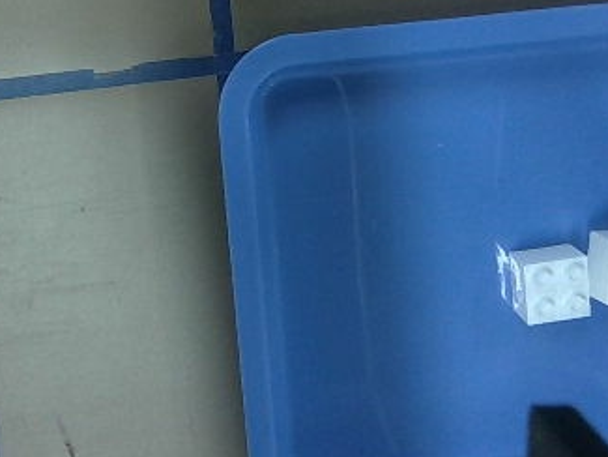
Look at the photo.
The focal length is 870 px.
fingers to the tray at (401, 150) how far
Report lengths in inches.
About 11.4 inches.

